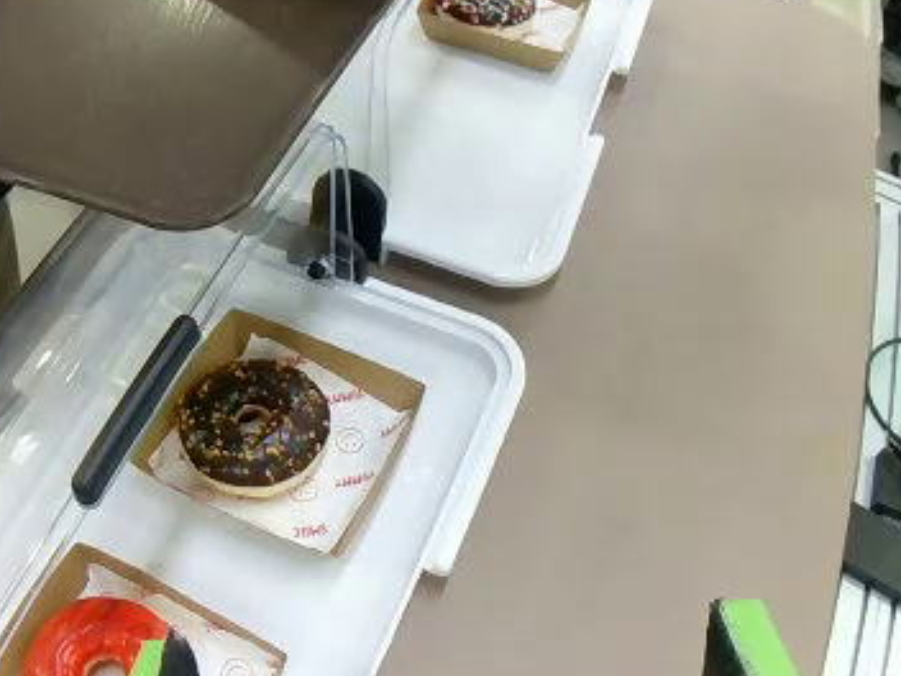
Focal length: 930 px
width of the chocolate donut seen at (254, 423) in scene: 9.3 cm
